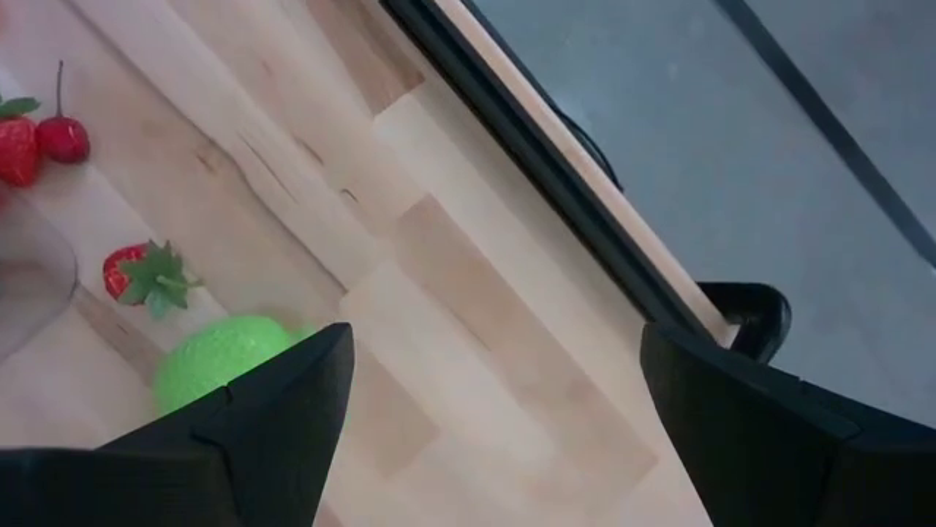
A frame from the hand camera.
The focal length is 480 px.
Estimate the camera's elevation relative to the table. It's 28.1 cm up.
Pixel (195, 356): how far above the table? It's 4.1 cm up.
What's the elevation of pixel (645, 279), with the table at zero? It's 1.6 cm up.
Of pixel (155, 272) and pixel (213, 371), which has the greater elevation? It's pixel (213, 371).
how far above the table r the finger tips The tips are 17.5 cm up.
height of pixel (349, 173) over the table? It's 0.0 cm up.
